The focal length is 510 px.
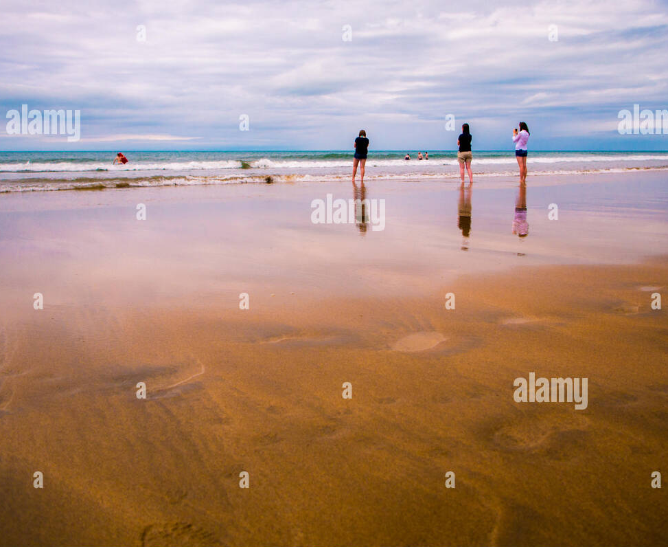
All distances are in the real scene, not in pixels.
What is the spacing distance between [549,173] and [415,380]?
2847 centimetres

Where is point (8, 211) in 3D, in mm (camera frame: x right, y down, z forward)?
(-7609, -1456, 12139)

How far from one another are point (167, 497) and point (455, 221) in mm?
8126

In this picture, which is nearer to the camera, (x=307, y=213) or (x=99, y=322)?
(x=99, y=322)

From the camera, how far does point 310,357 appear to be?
10.9 feet

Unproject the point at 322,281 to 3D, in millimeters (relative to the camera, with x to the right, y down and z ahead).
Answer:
(-115, 74, 5194)

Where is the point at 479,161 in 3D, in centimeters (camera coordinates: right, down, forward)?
(1491, -1152, 5143)

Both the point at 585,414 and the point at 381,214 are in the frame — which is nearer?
the point at 585,414

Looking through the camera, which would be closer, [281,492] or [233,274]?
[281,492]

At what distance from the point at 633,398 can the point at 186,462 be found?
7.39ft

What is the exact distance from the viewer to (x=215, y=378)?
3.06 metres

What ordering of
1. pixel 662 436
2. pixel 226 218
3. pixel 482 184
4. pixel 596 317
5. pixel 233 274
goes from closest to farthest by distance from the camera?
pixel 662 436, pixel 596 317, pixel 233 274, pixel 226 218, pixel 482 184

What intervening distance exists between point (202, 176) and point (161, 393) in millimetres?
23246

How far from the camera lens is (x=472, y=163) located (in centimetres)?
4594

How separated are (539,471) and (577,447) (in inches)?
11.3

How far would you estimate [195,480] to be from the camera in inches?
86.0

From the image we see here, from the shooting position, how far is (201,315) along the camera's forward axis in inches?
165

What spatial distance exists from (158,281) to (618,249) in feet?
18.5

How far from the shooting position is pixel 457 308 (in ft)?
13.9

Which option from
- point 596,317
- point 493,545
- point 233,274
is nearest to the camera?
point 493,545

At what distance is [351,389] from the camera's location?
2.91 metres

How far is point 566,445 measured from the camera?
233 cm

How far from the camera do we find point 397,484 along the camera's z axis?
6.98 feet
